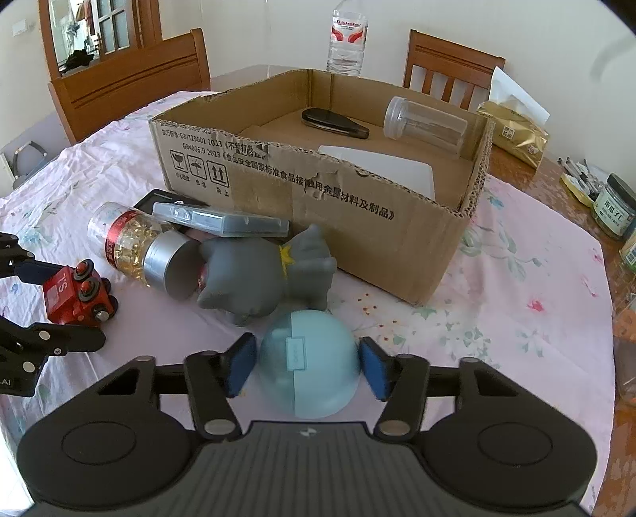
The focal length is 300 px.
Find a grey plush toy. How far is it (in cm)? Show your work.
Position in the image: (248, 275)
Edge pixels: (202, 285), (336, 266)
Span in the image = √((336 - 202)² + (285 - 266)²) = 135 px
Real span ≈ 7.0 cm
Distance = focal length × real span / span in the image = 300 × 7.0 / 135 = 15.6 cm
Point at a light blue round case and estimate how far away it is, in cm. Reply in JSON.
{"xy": [308, 354], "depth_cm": 12.3}
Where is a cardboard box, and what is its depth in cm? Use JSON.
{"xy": [389, 236], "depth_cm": 15.0}
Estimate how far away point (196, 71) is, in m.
0.553
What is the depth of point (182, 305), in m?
0.177
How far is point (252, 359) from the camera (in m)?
0.123
